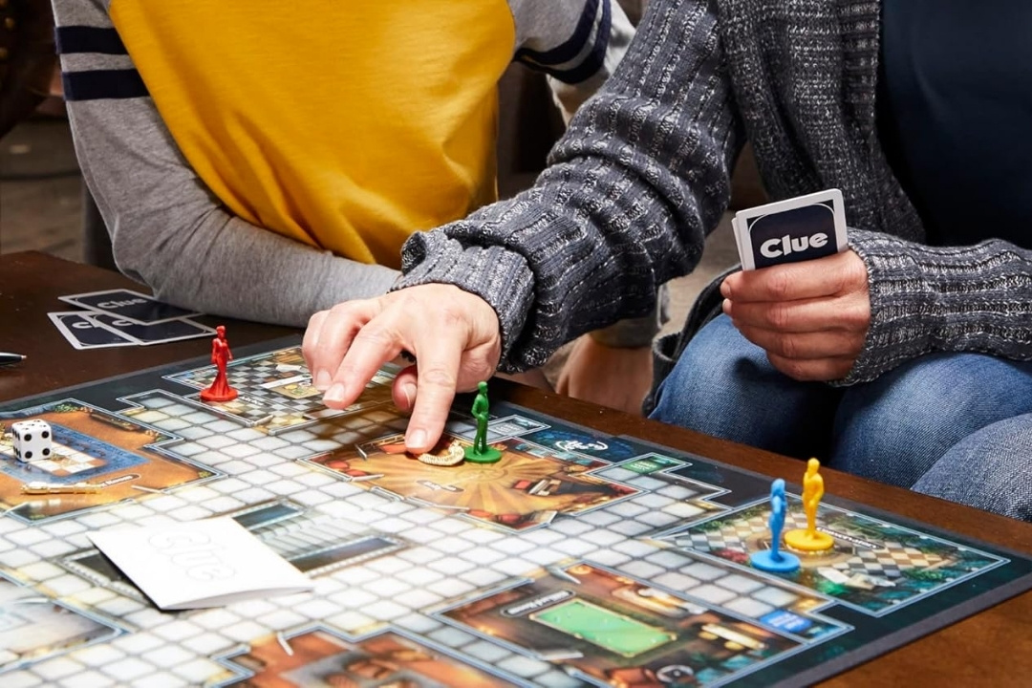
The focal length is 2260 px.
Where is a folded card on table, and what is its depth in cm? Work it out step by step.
Location: (200, 565)
Edge pixels: (90, 538), (312, 582)
Size in the image = √((312 - 90)² + (582 - 538)²) = 226 px
Physical size ≈ 10.3 cm
Depth = focal length · physical size / size in the image = 2260 · 10.3 / 226 = 103.0 cm
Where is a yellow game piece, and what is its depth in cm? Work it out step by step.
Location: (811, 508)
Edge pixels: (807, 551), (815, 460)
Size in the image = √((815 - 807)² + (551 - 460)²) = 91 px
Physical size ≈ 4.3 cm
Depth = focal length · physical size / size in the image = 2260 · 4.3 / 91 = 106.8 cm
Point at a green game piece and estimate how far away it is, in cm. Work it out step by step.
Location: (481, 431)
Edge pixels: (481, 382), (482, 462)
Size in the image = √((482 - 481)² + (462 - 382)²) = 80 px
Physical size ≈ 4.2 cm
Depth = focal length · physical size / size in the image = 2260 · 4.2 / 80 = 118.7 cm
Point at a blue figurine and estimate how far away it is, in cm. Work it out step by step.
Location: (776, 526)
Edge pixels: (774, 571), (780, 478)
Size in the image = √((780 - 774)² + (571 - 478)²) = 93 px
Physical size ≈ 4.4 cm
Depth = focal length · physical size / size in the image = 2260 · 4.4 / 93 = 106.9 cm
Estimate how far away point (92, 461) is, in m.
1.153
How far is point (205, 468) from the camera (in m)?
1.150
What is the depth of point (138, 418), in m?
1.230
